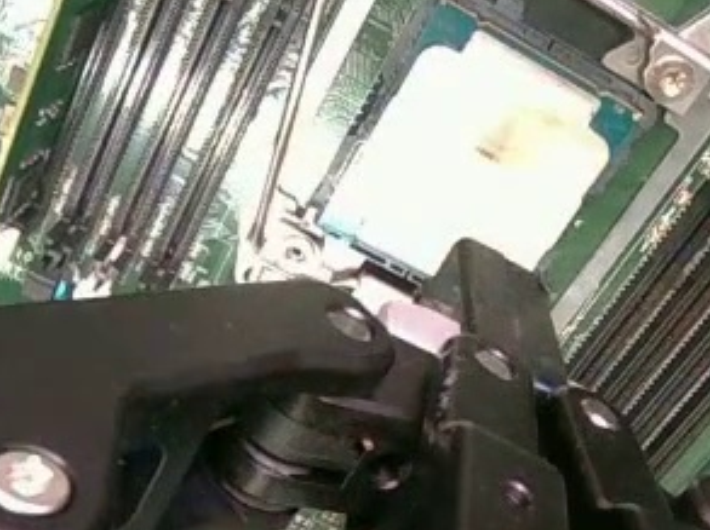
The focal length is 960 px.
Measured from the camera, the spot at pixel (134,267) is 21.2 cm away.
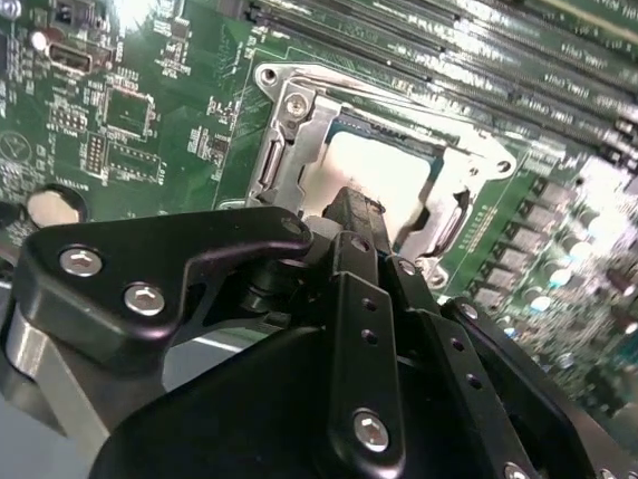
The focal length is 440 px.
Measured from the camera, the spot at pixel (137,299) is 6.9 cm away.
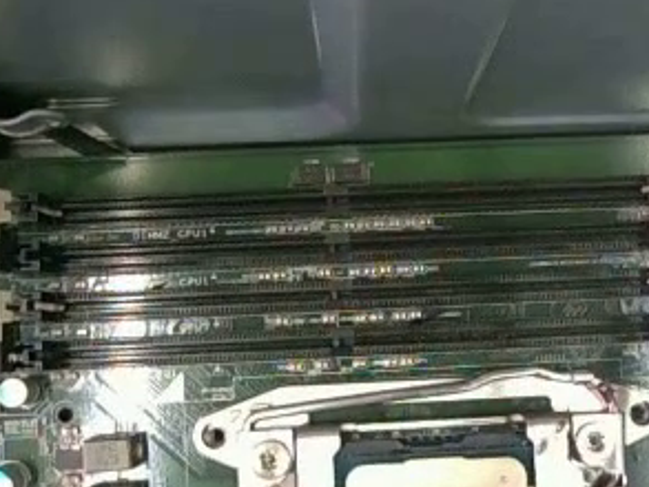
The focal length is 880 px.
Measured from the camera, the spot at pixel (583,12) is 12.9 cm away.
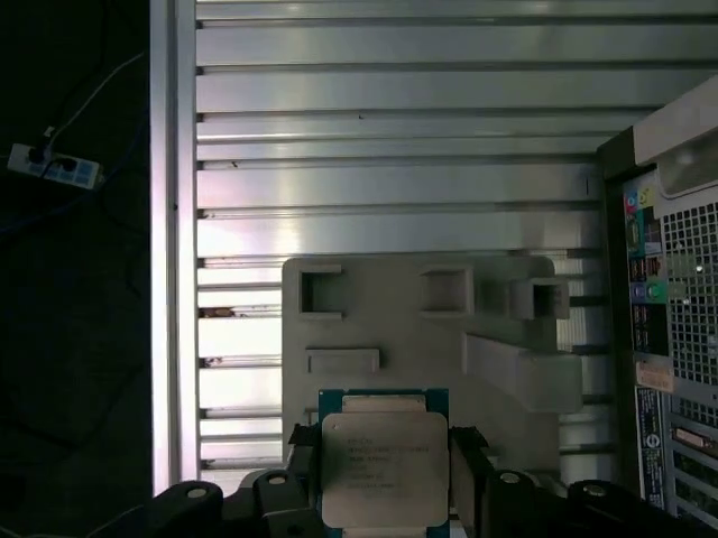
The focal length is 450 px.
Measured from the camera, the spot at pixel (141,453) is 112.9 cm away.
